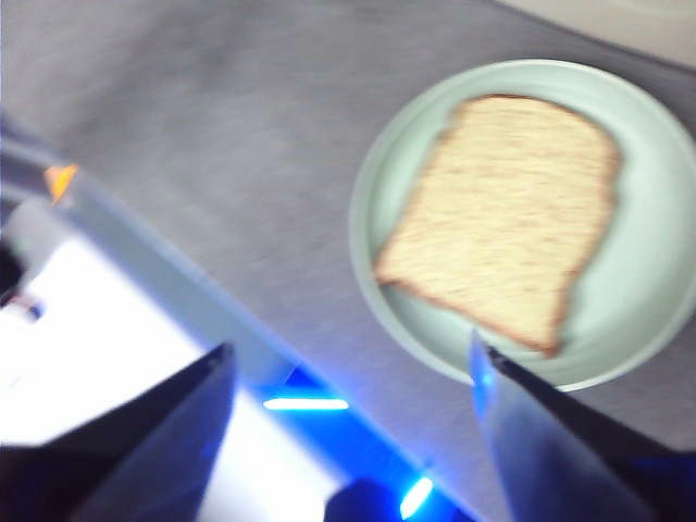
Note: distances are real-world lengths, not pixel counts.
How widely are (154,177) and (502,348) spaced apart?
328 millimetres

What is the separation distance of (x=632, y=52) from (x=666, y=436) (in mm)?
225

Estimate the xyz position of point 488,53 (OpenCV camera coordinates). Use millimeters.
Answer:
(90, -140, 335)

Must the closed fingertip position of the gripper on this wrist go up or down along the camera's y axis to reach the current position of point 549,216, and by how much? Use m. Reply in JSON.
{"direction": "up", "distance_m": 0.051}

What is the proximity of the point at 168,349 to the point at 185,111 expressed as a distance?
20.7cm

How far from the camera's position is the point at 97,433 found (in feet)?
0.202

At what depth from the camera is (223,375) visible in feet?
0.288

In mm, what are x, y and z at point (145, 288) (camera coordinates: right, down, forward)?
(-181, 25, 422)

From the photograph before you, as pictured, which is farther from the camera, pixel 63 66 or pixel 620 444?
pixel 63 66

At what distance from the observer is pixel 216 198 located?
16.01 inches

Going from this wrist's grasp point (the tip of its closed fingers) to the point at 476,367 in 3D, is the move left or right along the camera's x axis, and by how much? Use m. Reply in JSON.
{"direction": "right", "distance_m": 0.025}

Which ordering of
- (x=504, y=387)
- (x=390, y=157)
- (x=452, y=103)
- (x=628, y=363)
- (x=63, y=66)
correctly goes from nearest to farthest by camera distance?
1. (x=504, y=387)
2. (x=628, y=363)
3. (x=452, y=103)
4. (x=390, y=157)
5. (x=63, y=66)

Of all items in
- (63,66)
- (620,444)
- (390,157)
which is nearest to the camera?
(620,444)

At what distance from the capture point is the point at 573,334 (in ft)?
0.953

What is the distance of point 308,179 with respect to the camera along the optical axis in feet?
1.224

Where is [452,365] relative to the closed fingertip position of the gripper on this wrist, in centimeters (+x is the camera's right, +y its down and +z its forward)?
(5.8, 3.8, 16.0)

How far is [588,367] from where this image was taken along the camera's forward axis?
282 millimetres

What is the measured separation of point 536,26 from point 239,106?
234 millimetres

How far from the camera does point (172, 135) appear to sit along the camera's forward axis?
437mm

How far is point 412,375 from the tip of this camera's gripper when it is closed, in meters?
0.199

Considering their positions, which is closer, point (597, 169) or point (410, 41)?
point (597, 169)

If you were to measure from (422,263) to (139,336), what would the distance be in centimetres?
25.5

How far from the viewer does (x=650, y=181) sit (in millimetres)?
282

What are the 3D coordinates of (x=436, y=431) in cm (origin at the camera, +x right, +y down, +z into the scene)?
(1.4, 3.0, 8.5)

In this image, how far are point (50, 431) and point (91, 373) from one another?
0.068 meters

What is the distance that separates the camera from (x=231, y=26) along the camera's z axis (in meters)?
0.428

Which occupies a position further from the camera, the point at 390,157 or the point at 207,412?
the point at 390,157
